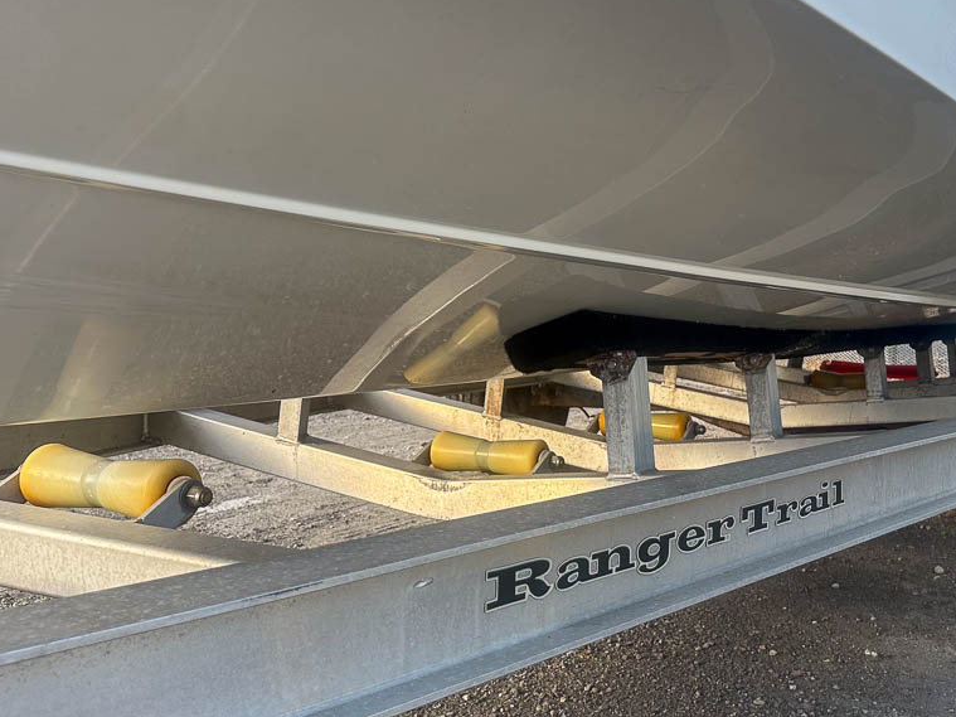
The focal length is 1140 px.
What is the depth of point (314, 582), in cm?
128.1
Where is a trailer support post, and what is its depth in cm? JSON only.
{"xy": [626, 412], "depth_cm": 201.8}
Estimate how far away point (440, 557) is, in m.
1.367
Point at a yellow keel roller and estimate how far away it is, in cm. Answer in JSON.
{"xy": [97, 480], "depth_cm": 193.3}
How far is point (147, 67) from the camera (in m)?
0.989
